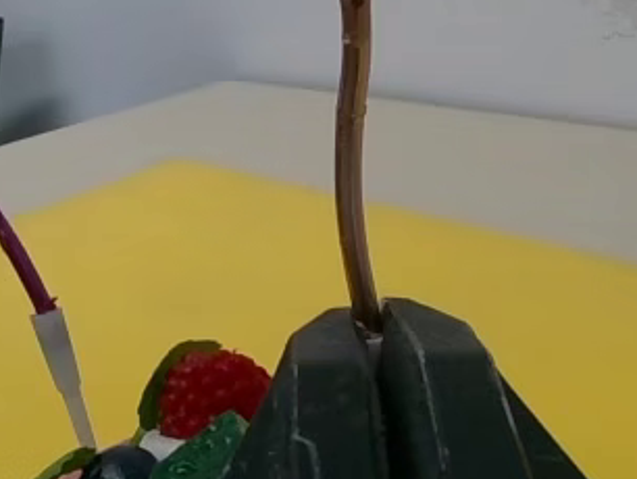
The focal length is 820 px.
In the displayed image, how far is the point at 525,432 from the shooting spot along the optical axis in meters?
0.07

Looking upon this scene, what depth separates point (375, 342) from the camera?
8.9 centimetres

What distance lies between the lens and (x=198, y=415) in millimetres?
133

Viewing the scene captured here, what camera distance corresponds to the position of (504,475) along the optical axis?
0.07 meters

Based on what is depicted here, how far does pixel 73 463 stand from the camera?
0.14m

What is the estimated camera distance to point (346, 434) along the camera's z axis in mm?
67

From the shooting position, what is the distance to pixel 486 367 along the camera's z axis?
77 millimetres

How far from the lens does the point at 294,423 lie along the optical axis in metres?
0.07

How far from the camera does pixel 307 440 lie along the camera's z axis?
0.07 meters
